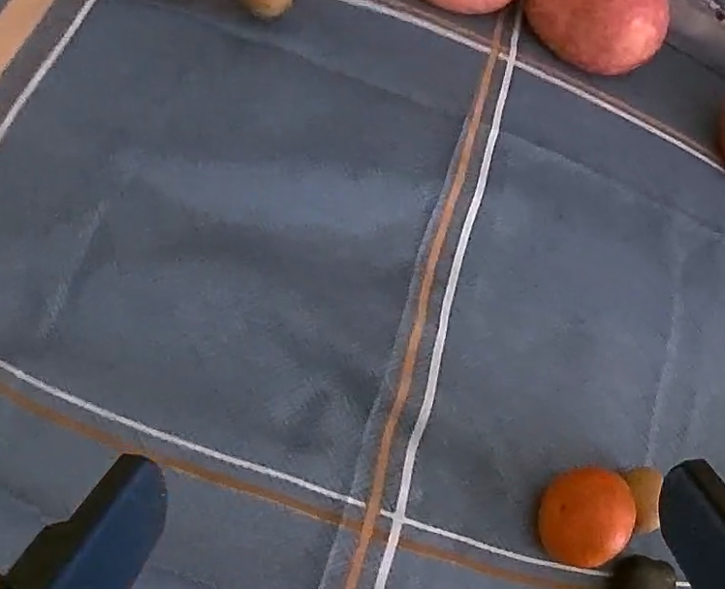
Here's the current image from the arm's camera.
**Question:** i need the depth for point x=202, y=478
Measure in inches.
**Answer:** About 7.0 inches.

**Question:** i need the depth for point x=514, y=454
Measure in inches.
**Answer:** About 7.9 inches.

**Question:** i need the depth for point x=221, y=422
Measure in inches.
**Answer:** About 7.3 inches.

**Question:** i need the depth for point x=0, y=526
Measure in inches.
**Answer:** About 6.2 inches.

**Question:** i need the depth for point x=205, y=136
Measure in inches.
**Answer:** About 8.6 inches.

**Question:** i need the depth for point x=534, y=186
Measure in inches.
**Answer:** About 9.4 inches.

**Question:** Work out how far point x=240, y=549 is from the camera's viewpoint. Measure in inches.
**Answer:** Roughly 6.8 inches.

